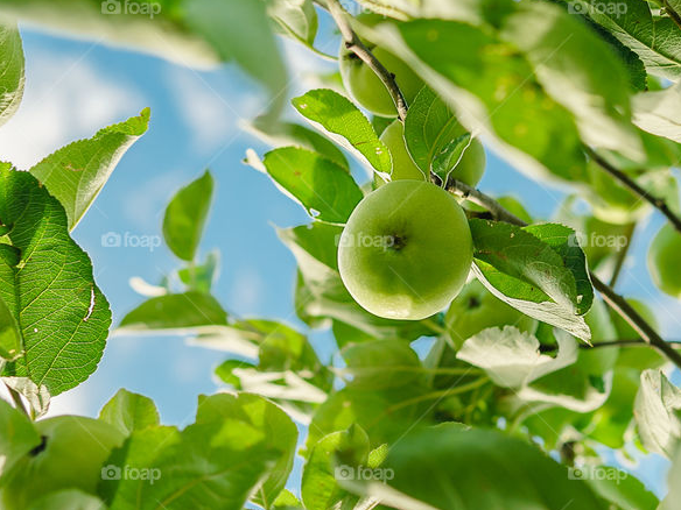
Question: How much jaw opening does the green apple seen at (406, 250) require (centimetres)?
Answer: About 5.8 centimeters

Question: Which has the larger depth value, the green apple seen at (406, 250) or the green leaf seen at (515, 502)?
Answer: The green apple

